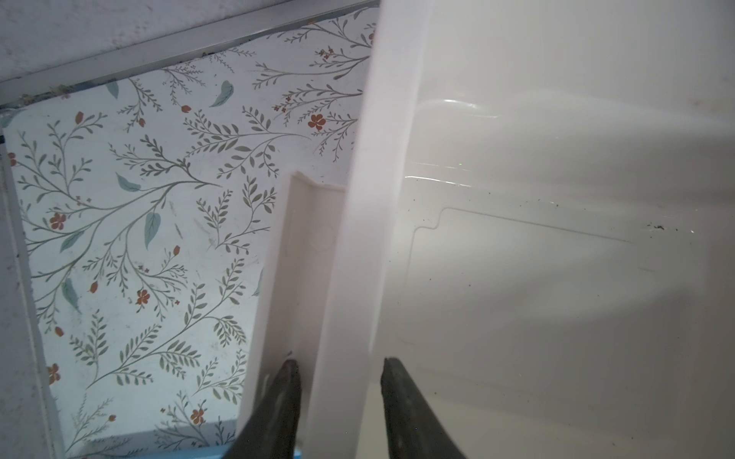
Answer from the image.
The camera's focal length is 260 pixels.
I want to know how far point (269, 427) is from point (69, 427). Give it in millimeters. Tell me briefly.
The estimated distance from point (69, 427) to point (269, 427) is 325mm.

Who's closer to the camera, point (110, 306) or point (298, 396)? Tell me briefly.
Between point (110, 306) and point (298, 396), the one that comes first in depth is point (298, 396).

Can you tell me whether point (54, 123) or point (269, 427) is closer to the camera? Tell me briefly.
Checking point (54, 123) against point (269, 427), the one with less depth is point (269, 427).

